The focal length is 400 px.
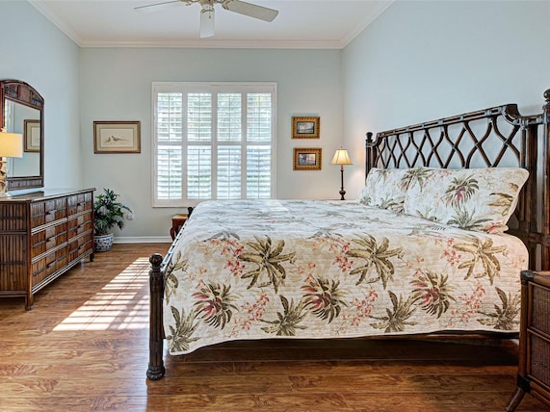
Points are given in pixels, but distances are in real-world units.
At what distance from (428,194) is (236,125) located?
140 inches

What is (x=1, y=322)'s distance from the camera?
2759mm

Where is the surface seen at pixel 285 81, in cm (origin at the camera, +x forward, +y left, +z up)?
(571, -15, 177)

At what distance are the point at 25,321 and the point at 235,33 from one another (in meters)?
4.08

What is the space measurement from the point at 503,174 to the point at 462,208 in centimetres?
28

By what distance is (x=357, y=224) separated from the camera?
93.7 inches

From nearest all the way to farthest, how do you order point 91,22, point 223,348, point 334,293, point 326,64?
point 334,293
point 223,348
point 91,22
point 326,64

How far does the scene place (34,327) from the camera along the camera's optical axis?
8.80ft

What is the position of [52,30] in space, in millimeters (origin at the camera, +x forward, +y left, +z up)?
(4644, 2558, 2021)

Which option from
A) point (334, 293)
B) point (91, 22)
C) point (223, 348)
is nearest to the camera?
point (334, 293)

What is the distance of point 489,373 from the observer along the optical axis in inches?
81.3

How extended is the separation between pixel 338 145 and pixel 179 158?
228 cm

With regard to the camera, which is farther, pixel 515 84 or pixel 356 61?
pixel 356 61

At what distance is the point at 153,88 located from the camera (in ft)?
18.4

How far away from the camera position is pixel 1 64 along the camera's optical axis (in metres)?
3.53

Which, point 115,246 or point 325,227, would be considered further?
point 115,246

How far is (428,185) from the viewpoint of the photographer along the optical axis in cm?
279

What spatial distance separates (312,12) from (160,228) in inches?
137

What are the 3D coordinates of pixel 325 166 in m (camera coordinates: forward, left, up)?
(5.86, -0.73, 0.58)

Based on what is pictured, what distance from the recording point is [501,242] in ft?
6.71

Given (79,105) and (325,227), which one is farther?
(79,105)

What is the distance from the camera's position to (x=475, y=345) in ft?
7.84

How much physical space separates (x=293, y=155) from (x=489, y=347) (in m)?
3.91
